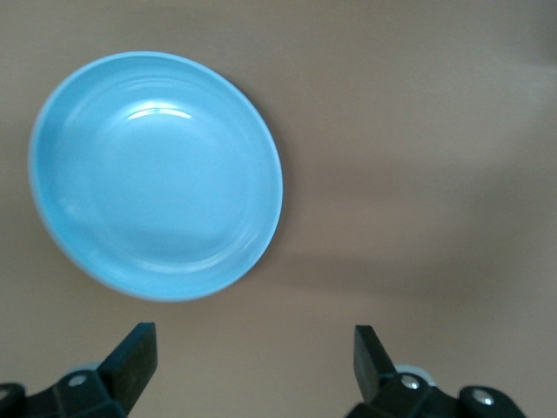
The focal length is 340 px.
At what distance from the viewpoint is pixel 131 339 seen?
0.131 metres

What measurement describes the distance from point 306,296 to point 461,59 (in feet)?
0.764

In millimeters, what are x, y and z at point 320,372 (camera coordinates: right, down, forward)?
(40, 162, 336)

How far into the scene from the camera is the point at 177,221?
0.953 ft

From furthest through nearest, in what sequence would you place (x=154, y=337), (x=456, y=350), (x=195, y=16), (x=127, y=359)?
(x=456, y=350)
(x=195, y=16)
(x=154, y=337)
(x=127, y=359)

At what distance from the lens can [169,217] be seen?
29.0 centimetres

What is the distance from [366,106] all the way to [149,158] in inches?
7.12

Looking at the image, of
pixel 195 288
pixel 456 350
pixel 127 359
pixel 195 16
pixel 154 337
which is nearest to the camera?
pixel 127 359

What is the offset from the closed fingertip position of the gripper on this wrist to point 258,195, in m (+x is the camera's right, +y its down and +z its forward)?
(-0.007, -0.072, 0.114)

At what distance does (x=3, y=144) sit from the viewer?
0.285m

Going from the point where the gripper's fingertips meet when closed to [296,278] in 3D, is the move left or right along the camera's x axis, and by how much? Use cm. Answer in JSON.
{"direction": "right", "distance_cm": 2.5}

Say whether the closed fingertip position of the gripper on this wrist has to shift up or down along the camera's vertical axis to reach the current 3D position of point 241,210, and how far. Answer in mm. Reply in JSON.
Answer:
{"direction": "up", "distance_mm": 60}

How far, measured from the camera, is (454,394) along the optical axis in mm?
338

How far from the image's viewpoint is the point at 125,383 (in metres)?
0.120

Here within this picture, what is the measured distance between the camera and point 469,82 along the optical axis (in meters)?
0.258

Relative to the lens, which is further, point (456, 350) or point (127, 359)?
point (456, 350)

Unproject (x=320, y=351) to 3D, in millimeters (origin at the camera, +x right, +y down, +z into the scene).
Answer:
(39, 138, 329)

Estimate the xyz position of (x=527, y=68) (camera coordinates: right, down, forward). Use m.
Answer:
(0.188, -0.108, 0.254)

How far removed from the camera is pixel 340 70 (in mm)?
259

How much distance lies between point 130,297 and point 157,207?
0.099 metres

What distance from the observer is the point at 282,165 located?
0.281 meters

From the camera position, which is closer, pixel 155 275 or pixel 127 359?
pixel 127 359

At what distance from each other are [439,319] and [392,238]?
3.77 inches

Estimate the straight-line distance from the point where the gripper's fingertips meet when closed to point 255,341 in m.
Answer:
0.179

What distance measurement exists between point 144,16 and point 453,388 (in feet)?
1.435

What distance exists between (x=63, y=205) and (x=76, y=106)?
0.084 meters
